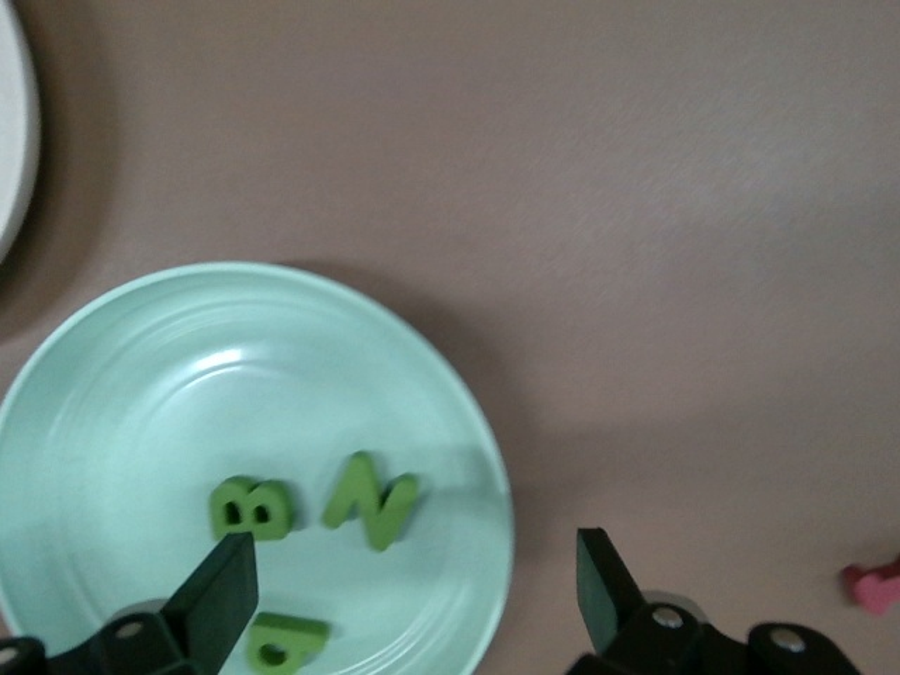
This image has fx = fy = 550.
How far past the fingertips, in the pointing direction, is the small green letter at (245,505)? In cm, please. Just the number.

4.9

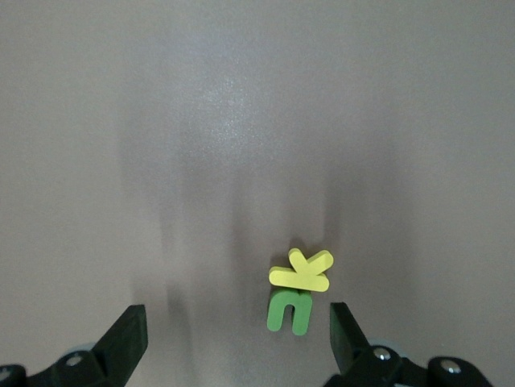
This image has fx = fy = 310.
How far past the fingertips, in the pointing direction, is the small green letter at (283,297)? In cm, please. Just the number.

0.9

